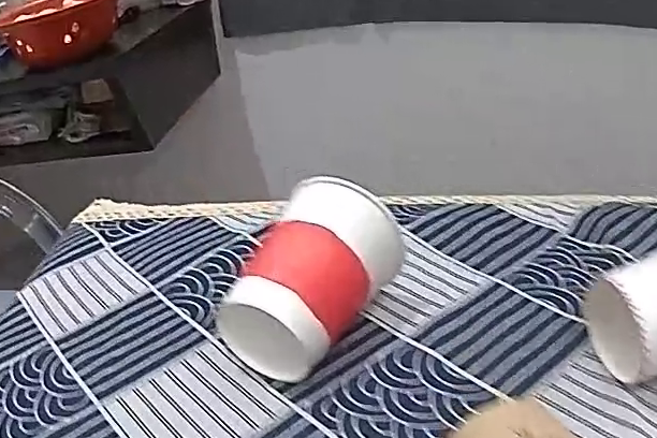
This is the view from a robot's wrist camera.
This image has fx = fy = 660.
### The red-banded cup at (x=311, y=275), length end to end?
It's about 108 millimeters long.

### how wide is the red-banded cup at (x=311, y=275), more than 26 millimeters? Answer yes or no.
Yes

